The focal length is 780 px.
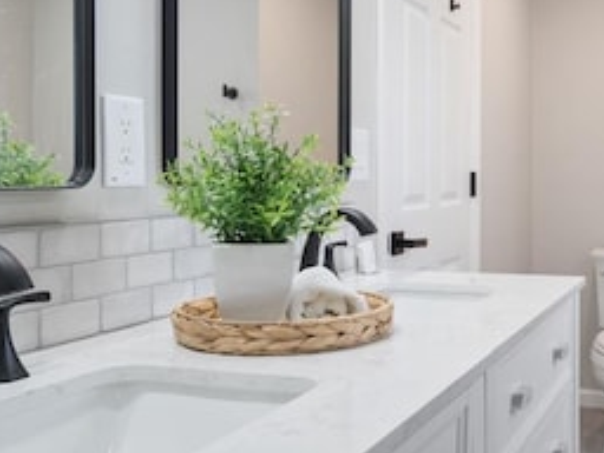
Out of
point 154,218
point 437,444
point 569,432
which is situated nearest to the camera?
point 437,444

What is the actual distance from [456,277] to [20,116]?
105 cm

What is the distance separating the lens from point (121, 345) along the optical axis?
1.16 metres

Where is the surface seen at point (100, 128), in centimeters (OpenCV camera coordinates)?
(-29, -15, 125)

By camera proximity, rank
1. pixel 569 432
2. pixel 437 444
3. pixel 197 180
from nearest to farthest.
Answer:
pixel 437 444
pixel 197 180
pixel 569 432

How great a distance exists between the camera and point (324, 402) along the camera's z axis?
0.83 metres

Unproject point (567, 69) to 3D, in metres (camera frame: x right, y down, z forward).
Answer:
(1.32, -0.79, 3.70)

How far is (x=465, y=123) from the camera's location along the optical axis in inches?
108

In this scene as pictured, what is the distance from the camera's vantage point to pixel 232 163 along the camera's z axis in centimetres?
114

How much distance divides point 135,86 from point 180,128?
0.37 feet

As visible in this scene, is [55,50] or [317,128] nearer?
[55,50]

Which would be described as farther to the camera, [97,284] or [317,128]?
[317,128]

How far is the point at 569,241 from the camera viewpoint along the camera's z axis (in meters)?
3.75

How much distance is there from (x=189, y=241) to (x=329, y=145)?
0.54 metres

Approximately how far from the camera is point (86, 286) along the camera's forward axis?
4.00 ft

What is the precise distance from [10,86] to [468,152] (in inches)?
75.9

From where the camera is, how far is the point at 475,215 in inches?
112

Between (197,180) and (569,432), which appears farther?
(569,432)

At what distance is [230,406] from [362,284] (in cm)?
86

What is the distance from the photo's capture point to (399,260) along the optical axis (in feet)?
7.25

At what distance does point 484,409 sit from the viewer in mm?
1065

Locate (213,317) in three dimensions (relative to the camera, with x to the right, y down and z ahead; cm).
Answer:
(-12, 13, 122)

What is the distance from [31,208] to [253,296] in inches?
12.4
